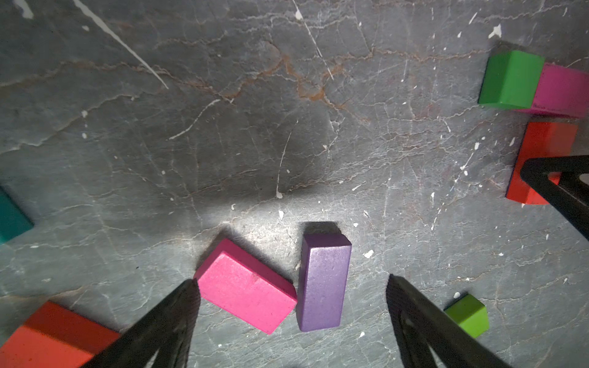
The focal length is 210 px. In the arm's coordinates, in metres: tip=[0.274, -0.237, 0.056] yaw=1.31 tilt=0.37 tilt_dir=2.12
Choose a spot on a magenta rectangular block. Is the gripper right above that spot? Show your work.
Magenta rectangular block: at (240, 285)
Going straight down, the gripper lands at: (277, 245)
Gap right in the image ≈ -0.025 m
Gap up in the image ≈ -0.013 m
Image right, in the arm's axes = (cos(yaw), sin(yaw)) = (cos(1.31), sin(1.31)) = (0.258, 0.966)
Image up, in the arm's axes = (-sin(yaw), cos(yaw)) = (-0.966, 0.258)
Move = gap right × image right + gap up × image up = -0.025 × (0.258, 0.966) + (-0.013) × (-0.966, 0.258) = (0.006, -0.028) m
Target = tip + move = (0.274, -0.237) + (0.006, -0.028) = (0.280, -0.265) m
Distance to move = √(0.006² + (-0.028)²) = 0.029 m
Lined up (within 0.02 m)? 0.029 ≥ 0.02, so no
